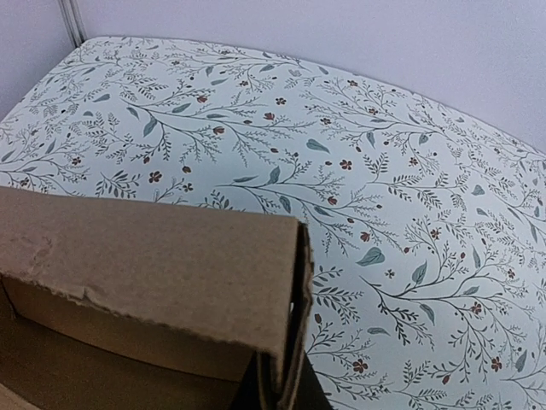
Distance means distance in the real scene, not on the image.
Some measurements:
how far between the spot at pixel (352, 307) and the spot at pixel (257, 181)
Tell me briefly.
roughly 17.4 cm
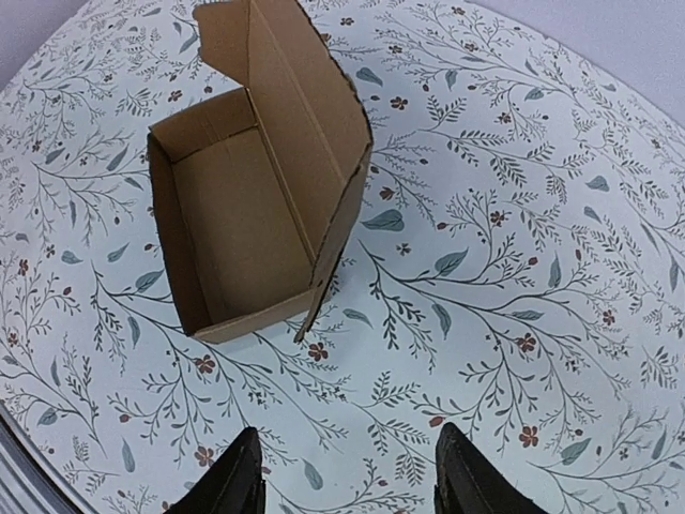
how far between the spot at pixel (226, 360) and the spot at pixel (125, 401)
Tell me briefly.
roughly 10.0 cm
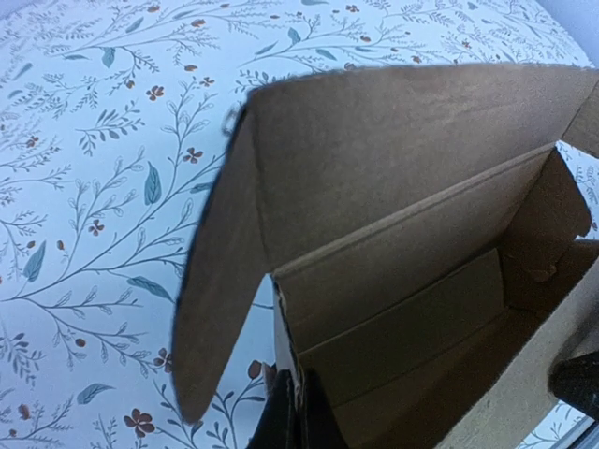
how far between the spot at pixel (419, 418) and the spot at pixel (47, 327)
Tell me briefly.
roughly 25.2 cm
